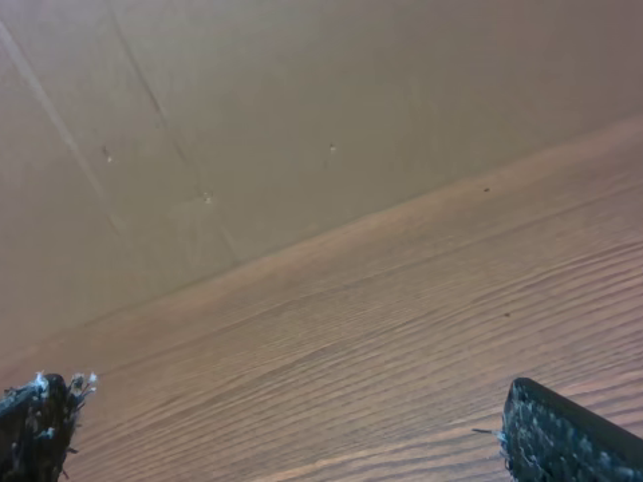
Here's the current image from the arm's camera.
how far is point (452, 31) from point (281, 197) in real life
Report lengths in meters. Approximately 0.303 m
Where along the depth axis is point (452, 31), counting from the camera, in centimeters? Approximately 54.2 cm
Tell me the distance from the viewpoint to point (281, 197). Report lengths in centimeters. Approximately 61.9 cm
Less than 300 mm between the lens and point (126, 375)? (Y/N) N
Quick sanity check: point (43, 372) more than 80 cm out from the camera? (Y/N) N
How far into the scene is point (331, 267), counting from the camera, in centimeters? Approximately 54.3 cm
